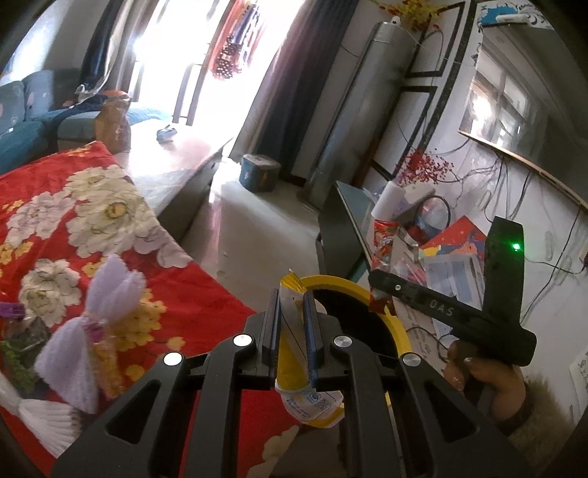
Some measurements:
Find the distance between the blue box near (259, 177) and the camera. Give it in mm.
1719 mm, roughly.

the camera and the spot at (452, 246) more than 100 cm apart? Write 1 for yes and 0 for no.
0

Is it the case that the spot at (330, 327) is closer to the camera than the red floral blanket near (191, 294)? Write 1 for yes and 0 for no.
1

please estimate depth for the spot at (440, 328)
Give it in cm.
Around 53 cm.

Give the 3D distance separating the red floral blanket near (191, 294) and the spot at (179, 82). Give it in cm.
251 cm or so.

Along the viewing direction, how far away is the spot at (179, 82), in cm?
I'd estimate 171 cm.

